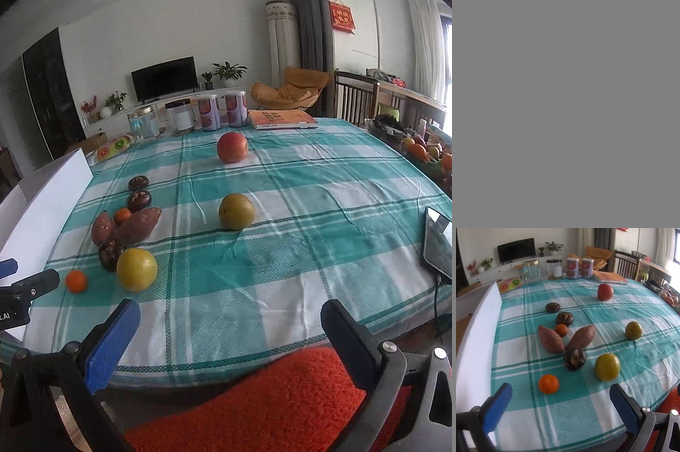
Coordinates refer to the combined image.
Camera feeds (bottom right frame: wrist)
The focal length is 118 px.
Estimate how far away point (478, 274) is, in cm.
182.4
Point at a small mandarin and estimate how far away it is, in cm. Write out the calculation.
Location: (549, 384)
Edge pixels: (538, 384), (559, 384)
Size in pixels = 559 - 538 = 21 px
Physical size ~ 3.5 cm
Depth = focal length * physical size / size in pixels = 118 * 3.5 / 21 = 19.7 cm
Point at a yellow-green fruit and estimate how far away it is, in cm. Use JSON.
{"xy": [607, 366], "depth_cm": 18.3}
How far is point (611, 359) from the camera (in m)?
0.186
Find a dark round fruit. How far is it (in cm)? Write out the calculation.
Location: (574, 359)
Edge pixels: (565, 365), (583, 352)
Size in pixels = sqrt((583 - 565)**2 + (365 - 352)**2) = 22 px
Physical size ~ 4.2 cm
Depth = focal length * physical size / size in pixels = 118 * 4.2 / 22 = 22.5 cm
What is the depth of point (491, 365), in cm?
23.0
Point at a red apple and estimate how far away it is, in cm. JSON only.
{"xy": [604, 291], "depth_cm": 35.9}
